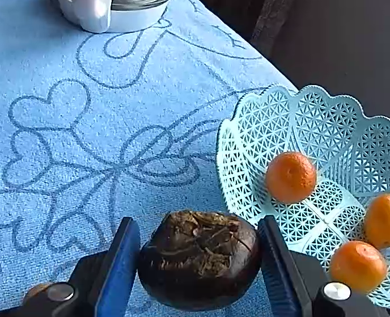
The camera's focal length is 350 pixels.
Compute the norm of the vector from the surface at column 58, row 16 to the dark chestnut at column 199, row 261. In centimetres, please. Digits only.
39.8
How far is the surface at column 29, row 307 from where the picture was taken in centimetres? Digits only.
6.9
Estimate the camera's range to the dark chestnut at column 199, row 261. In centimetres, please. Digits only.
9.9
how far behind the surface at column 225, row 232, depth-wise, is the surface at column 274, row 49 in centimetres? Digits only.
107.2
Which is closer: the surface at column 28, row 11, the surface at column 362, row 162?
surface at column 362, row 162
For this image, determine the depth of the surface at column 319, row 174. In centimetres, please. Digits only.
29.9
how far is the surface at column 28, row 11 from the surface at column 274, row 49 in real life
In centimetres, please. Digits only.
96.1
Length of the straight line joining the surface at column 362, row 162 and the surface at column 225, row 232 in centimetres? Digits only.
24.4
